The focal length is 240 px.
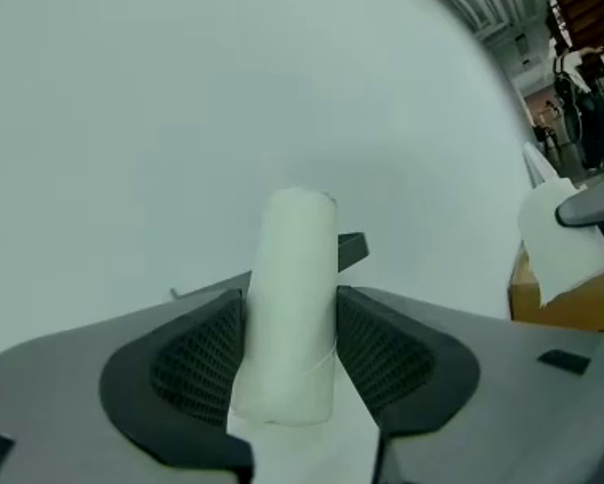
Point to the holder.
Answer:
(348, 249)

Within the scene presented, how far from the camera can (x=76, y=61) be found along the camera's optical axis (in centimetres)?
15.3

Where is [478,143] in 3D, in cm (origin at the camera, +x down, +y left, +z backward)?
(-35.2, -72.0, -80.1)

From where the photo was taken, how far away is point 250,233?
271 millimetres

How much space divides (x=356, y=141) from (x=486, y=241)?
618 millimetres

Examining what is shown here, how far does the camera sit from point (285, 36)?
31.2 centimetres

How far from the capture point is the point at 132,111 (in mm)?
197

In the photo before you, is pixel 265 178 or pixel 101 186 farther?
pixel 265 178

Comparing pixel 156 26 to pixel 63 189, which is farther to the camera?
pixel 156 26

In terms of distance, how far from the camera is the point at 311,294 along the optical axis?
0.12 meters

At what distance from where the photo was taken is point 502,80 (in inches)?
86.97

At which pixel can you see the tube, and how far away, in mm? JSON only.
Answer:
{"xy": [293, 294], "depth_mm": 119}

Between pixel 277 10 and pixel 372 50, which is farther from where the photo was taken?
pixel 372 50

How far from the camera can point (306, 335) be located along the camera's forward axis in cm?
11.9

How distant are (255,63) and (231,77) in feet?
0.18

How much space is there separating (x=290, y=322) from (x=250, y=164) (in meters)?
0.21

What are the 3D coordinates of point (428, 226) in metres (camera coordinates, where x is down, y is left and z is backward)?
(-0.022, -0.261, -0.477)

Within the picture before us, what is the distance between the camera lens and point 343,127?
1.185ft

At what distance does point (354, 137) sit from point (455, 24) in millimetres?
2206
